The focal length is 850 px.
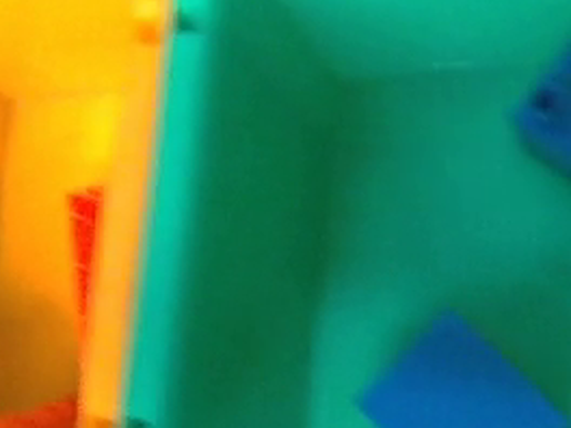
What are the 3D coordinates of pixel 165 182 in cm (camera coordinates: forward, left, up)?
(17.9, 2.5, 0.6)

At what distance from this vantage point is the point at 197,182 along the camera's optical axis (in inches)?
7.02

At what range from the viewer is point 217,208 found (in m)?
0.185

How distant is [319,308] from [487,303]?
0.047 m

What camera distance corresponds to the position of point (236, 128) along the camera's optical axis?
0.195m

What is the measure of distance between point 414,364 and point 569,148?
66 millimetres

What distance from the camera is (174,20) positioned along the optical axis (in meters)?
0.191

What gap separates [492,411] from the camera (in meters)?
0.181

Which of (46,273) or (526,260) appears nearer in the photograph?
(526,260)

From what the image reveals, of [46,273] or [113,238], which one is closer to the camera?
[113,238]

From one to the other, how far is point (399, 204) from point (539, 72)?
0.052 metres

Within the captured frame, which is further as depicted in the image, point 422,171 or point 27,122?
point 27,122

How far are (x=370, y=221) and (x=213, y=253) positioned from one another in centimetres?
7.0

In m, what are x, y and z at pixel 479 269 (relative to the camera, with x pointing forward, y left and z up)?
(0.224, -0.052, -0.015)

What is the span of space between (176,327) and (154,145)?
40 mm

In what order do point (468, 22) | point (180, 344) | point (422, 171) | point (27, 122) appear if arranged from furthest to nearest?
point (27, 122)
point (422, 171)
point (468, 22)
point (180, 344)

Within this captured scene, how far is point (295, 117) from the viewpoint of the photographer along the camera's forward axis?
0.225 meters

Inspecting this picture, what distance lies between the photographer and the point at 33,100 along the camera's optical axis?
0.301 meters

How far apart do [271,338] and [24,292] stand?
11.1 cm

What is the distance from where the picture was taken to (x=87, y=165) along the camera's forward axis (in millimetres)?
287

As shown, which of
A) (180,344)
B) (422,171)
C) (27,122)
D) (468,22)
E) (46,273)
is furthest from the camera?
(27,122)

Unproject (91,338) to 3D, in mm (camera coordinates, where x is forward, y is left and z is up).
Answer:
(177, 40, -26)

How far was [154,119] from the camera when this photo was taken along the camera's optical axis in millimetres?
186
